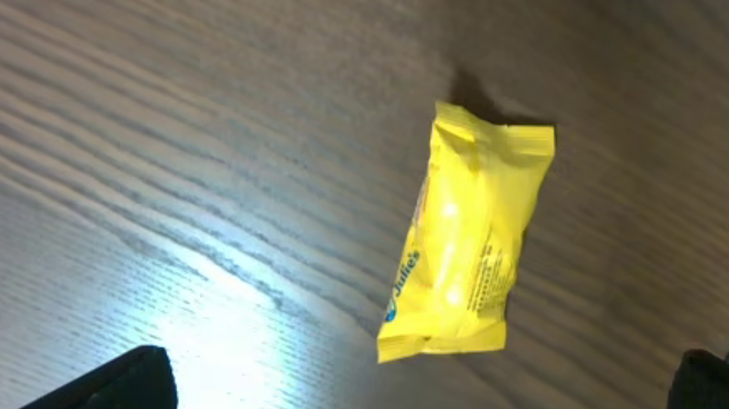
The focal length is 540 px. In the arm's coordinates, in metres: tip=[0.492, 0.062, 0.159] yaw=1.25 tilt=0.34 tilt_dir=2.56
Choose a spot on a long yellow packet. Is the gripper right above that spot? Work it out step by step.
Long yellow packet: pixel (489, 159)
Going straight down, the gripper lands at: (383, 210)
Offset right in the image: about 0.044 m
Offset up in the image: about 0.027 m
Image right, in the arm's axes = (cos(yaw), sin(yaw)) = (cos(1.25), sin(1.25)) = (0.315, 0.949)
Image up, in the arm's axes = (-sin(yaw), cos(yaw)) = (-0.949, 0.315)
Move = offset right * image right + offset up * image up = 0.044 * (0.315, 0.949) + 0.027 * (-0.949, 0.315) = (-0.012, 0.050) m
Target = tip + move = (0.492, 0.062) + (-0.012, 0.050) = (0.480, 0.112) m
Length of the move = sqrt((-0.012)^2 + 0.050^2) = 0.051 m
Lined up (within 0.02 m)? 0.051 >= 0.02, so no
